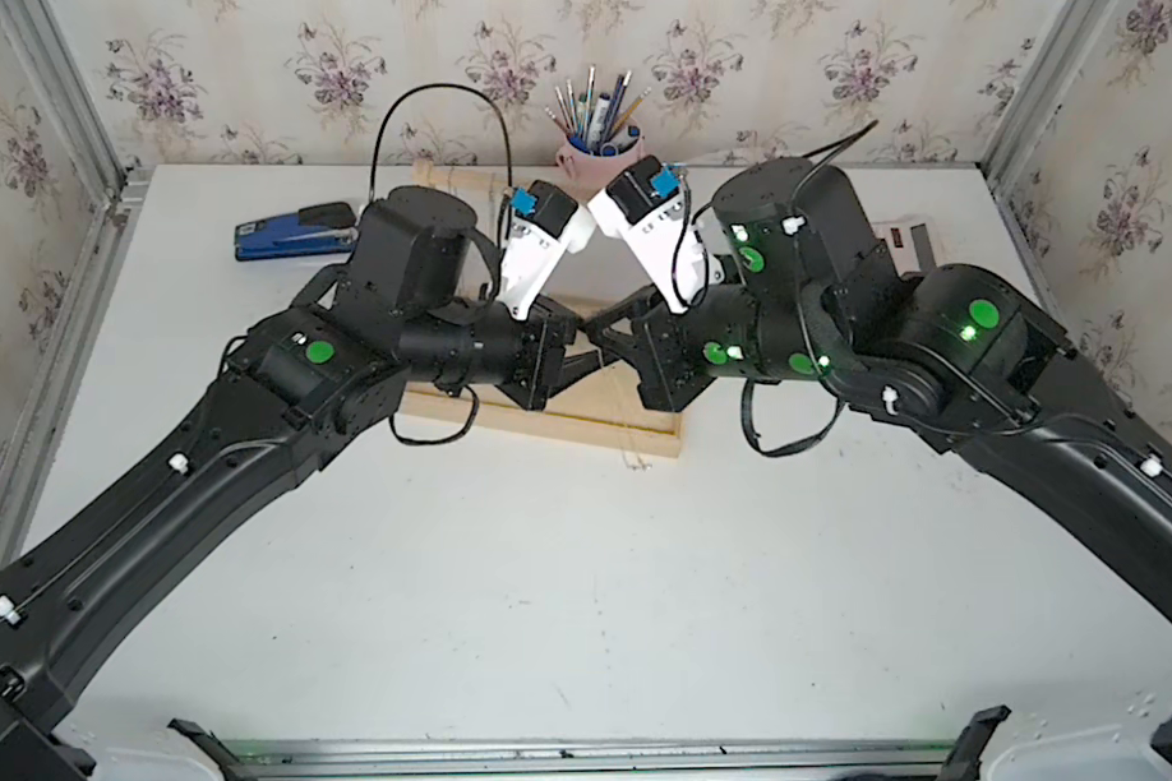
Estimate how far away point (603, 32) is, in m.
1.130
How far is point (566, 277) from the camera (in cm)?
63.2
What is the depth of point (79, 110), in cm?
114.4
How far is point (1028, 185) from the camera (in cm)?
123.0
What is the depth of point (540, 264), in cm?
62.9
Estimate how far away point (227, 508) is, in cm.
56.7
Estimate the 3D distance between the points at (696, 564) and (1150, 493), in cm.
53.5
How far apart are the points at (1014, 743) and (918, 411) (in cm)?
35.2
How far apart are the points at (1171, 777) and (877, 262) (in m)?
0.293
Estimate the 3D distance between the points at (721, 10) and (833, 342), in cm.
72.3
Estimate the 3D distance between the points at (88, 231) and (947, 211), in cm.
111.6
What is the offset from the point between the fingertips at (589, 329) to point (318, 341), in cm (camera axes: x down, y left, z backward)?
-0.2, 16.4, 12.1
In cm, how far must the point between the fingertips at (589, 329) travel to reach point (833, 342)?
21.8
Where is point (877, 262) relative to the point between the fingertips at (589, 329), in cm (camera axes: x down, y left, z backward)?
-4.8, -14.0, 17.4
